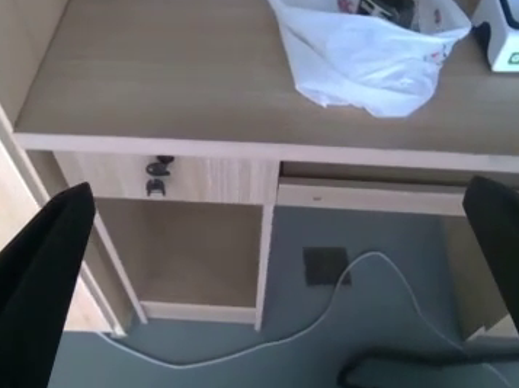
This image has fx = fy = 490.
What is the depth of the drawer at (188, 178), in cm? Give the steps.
True span ~ 27.5 cm
Edge pixels: (65, 173), (277, 183)
Apparent span = sqrt((277 - 65)**2 + (183 - 173)**2) = 212 px
Distance from the camera = focal length * true span / apparent span = 490 * 27.5 / 212 = 63.6 cm
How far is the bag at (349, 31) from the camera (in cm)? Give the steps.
True span ~ 20.8 cm
Edge pixels: (281, 31), (468, 31)
Apparent span = 468 - 281 = 187 px
Distance from the camera = focal length * true span / apparent span = 490 * 20.8 / 187 = 54.5 cm
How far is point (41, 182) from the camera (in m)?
0.632
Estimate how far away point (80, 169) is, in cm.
61.5
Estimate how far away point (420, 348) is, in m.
1.114
